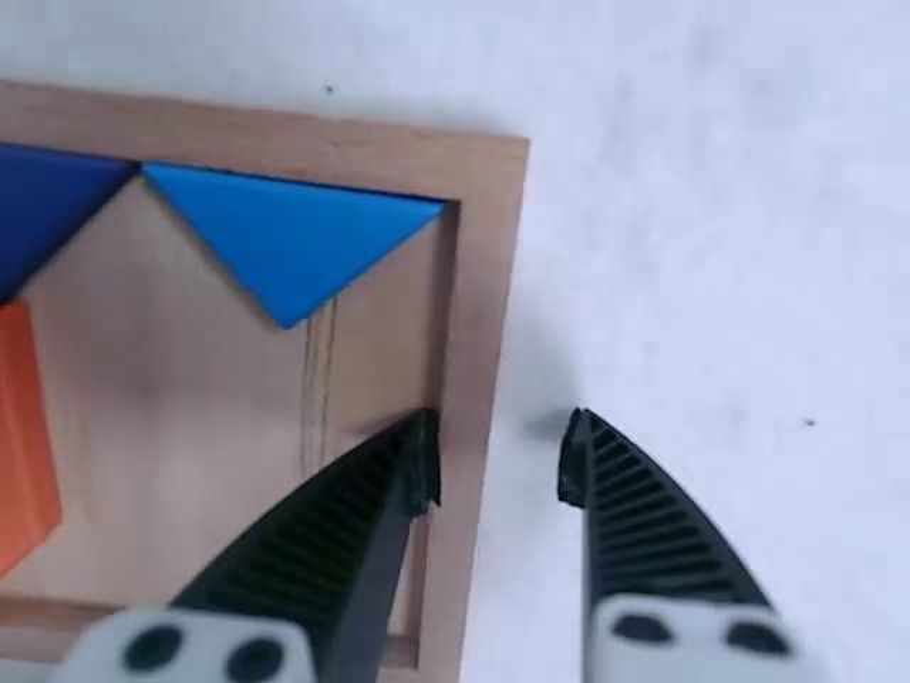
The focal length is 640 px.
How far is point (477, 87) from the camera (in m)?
0.101
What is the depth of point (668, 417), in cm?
12.1
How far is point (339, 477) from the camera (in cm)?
10.1
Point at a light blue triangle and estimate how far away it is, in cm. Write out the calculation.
Pixel: (295, 241)
Endpoints: (275, 319), (294, 182)
Apparent size = sqrt((294 - 275)^2 + (319 - 182)^2) = 138 px
True size ≈ 2.4 cm
Distance = focal length * true size / apparent size = 640 * 2.4 / 138 = 11.1 cm
